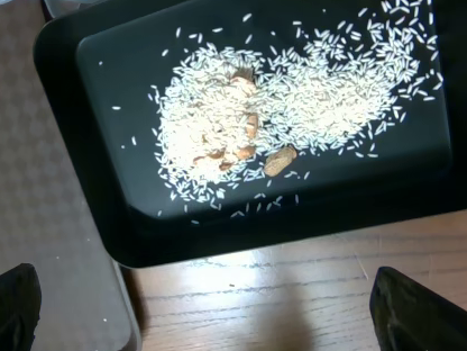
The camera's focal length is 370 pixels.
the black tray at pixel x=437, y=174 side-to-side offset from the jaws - right by 6.6 inches
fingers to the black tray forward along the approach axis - 6.4 inches
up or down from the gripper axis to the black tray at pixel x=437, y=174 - down
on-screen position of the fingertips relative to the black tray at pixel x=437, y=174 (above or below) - below
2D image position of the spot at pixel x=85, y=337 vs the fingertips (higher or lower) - lower
